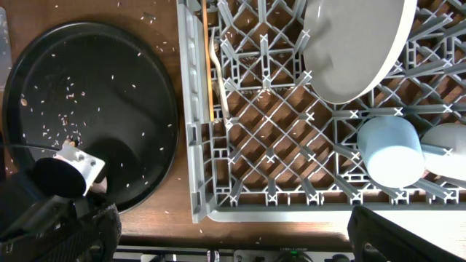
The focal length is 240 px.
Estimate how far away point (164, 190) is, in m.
0.444
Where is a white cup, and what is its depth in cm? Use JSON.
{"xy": [389, 145], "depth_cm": 28.2}
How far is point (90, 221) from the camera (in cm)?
7.6
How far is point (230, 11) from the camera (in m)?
0.397
